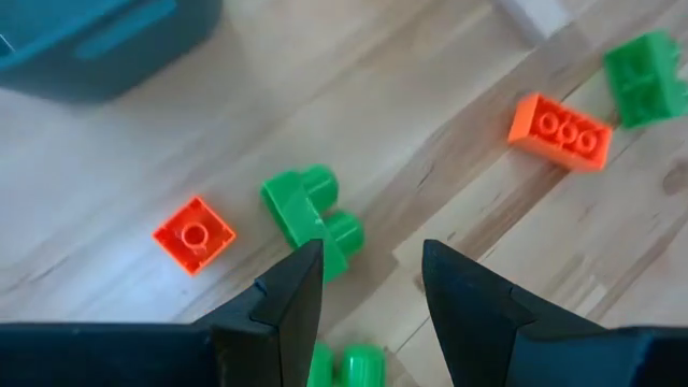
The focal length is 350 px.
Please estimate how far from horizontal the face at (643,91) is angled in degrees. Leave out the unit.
83
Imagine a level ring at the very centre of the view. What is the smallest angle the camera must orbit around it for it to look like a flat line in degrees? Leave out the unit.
78
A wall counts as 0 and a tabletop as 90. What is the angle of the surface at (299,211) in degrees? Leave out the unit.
87
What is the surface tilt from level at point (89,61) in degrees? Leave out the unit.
82
